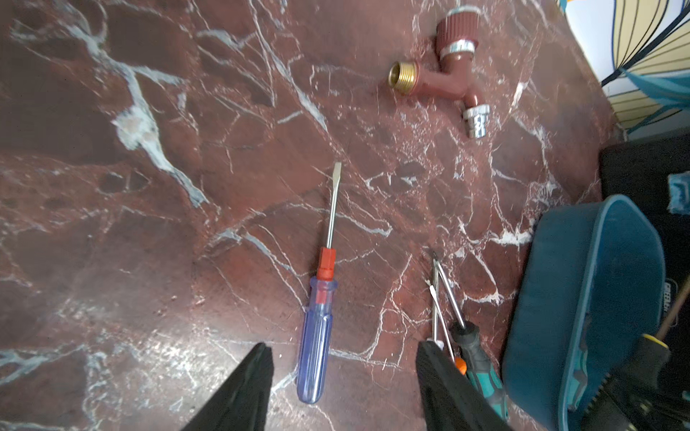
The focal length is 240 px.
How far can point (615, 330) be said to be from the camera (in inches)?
12.37

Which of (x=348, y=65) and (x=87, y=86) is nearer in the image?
(x=87, y=86)

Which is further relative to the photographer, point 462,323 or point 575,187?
point 575,187

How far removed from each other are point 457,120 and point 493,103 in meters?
0.063

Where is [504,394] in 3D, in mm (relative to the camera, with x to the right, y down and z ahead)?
(153, 161, 230)

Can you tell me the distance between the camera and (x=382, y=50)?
0.722ft

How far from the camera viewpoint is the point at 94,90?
14.1 cm

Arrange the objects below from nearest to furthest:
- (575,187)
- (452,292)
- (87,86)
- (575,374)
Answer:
(87,86) → (452,292) → (575,374) → (575,187)

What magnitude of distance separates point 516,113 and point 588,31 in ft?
0.731

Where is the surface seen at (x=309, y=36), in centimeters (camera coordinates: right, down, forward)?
(-2.8, -13.4, 19.3)

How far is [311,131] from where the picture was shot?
19.2cm

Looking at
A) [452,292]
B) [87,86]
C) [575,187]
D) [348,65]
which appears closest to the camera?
[87,86]

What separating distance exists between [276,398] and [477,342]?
0.591 ft

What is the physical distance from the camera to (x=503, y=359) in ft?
0.873

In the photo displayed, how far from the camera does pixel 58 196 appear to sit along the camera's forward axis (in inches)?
5.29

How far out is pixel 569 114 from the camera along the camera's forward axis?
1.111ft

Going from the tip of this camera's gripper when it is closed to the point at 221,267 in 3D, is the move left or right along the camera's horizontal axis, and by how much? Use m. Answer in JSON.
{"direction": "left", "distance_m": 0.084}

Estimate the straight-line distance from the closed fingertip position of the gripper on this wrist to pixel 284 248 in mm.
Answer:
101

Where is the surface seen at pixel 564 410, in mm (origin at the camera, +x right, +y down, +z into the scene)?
(190, 159, 208)

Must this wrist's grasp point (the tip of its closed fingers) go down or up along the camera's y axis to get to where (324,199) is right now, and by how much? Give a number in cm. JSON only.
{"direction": "up", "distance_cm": 6.2}

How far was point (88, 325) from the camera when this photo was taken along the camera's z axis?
0.453 feet

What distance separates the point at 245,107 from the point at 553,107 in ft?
1.276

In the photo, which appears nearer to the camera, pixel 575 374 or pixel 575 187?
pixel 575 374

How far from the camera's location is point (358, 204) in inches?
8.14

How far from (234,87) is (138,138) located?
2.66 inches

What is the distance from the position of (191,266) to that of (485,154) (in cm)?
29.6

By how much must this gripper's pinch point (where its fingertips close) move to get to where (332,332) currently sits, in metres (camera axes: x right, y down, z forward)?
(-0.009, 0.039, 0.100)
